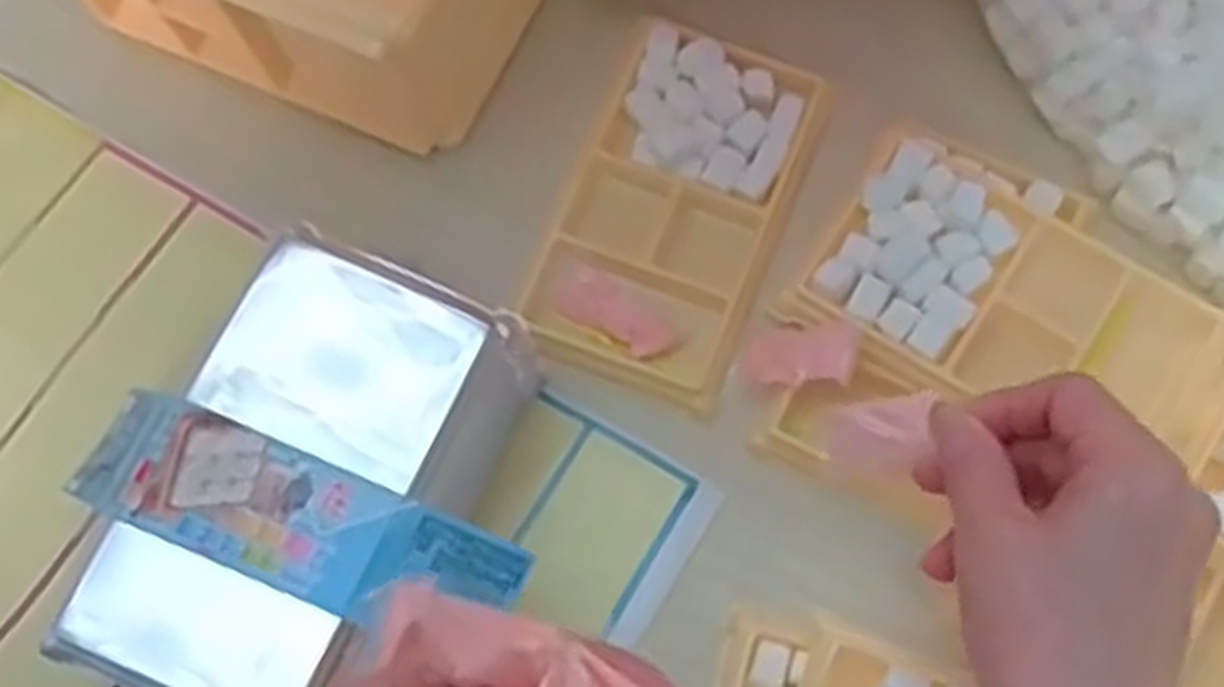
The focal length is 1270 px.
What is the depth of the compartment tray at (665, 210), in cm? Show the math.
Edges: (735, 44), (605, 375)
Physical span ≈ 12.3 cm
Span in pixels = √((735 - 605)² + (375 - 44)²) = 356 px
Depth = focal length · physical span / span in pixels = 1270 · 12.3 / 356 = 43.9 cm
